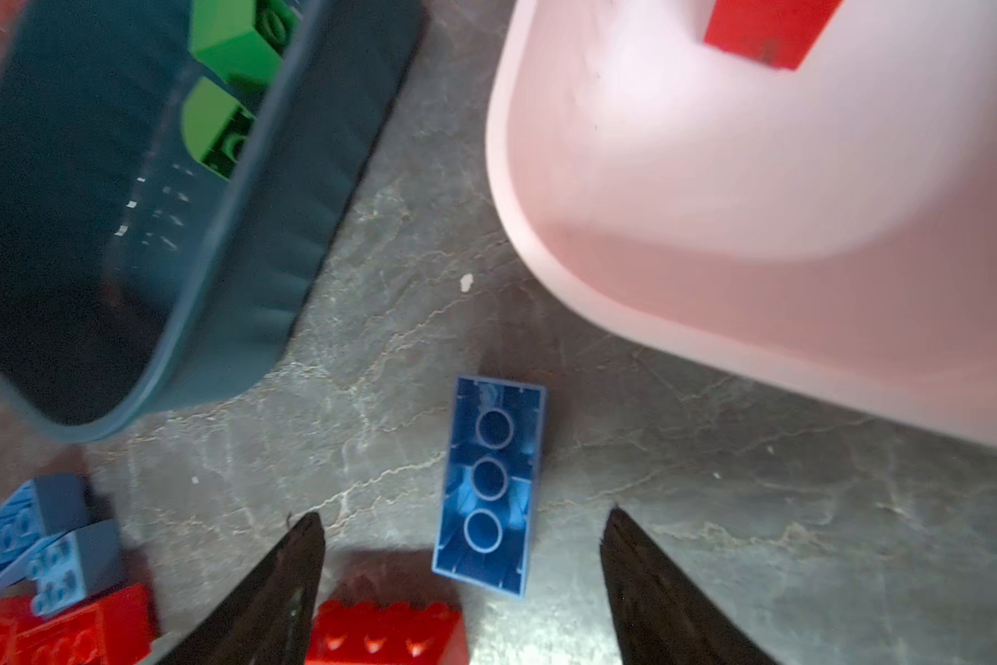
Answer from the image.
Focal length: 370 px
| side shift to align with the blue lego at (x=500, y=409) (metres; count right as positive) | +0.016 |
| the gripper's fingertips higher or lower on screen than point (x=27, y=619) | higher |
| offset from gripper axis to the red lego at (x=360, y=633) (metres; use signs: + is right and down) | -0.035, +0.069 |
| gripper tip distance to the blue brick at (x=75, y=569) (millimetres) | 223 |
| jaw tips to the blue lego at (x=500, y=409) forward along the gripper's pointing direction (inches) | 1.6 |
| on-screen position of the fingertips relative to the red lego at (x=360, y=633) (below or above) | above |
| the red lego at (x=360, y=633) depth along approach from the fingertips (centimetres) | 1.3 |
